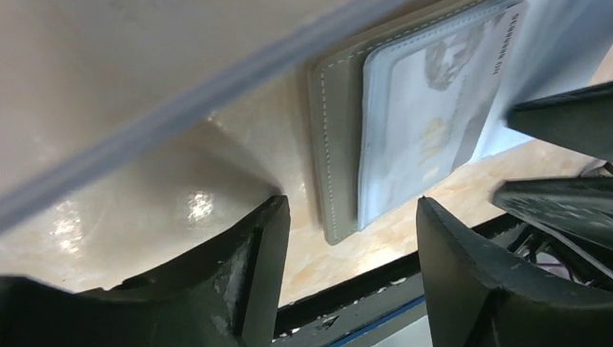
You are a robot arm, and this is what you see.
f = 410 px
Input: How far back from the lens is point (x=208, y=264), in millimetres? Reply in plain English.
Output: Point (x=208, y=264) sits 86 mm from the camera.
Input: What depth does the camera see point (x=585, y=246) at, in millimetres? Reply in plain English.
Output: Looking through the camera, point (x=585, y=246) is about 148 mm away.
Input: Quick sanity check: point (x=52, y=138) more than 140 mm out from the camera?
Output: no
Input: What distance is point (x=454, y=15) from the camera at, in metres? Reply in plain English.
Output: The range from the camera to point (x=454, y=15) is 0.113 m.
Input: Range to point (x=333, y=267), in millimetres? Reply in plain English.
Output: The z-distance from the camera to point (x=333, y=267) is 225 mm.
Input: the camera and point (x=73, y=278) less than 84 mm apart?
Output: no
